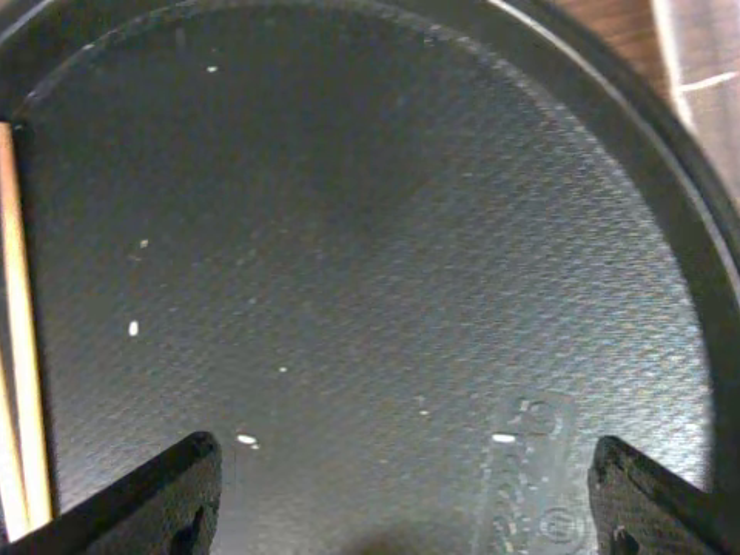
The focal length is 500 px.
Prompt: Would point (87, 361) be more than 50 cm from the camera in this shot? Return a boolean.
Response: false

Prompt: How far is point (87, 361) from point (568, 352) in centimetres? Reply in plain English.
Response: distance from point (87, 361) to point (568, 352) is roughly 19.9 cm

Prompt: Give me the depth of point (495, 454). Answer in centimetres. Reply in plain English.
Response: Point (495, 454) lies at roughly 18.0 cm from the camera.

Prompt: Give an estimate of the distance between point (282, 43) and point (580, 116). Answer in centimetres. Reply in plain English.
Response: Point (282, 43) and point (580, 116) are 10.6 cm apart.

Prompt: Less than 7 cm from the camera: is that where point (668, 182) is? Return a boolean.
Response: false

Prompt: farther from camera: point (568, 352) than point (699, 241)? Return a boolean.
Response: true

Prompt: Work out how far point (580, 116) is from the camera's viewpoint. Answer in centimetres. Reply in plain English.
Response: Point (580, 116) has a depth from the camera of 15.4 cm.

